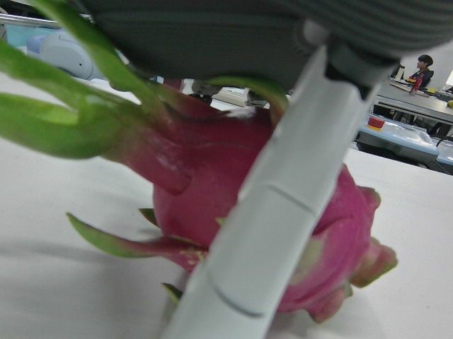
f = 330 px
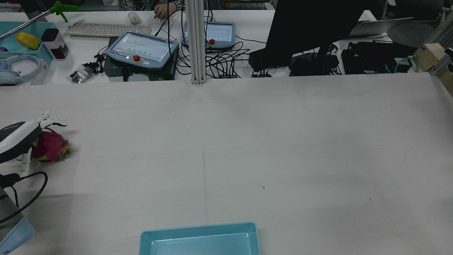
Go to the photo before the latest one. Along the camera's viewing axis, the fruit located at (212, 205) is five inches out.
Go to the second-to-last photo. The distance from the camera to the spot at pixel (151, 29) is three inches.
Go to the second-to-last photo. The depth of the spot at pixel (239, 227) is three inches.
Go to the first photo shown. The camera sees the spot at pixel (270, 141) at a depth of three inches.
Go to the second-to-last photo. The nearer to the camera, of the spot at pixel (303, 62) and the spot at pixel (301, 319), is the spot at pixel (303, 62).
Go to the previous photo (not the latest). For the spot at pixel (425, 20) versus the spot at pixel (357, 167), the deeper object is the spot at pixel (357, 167).
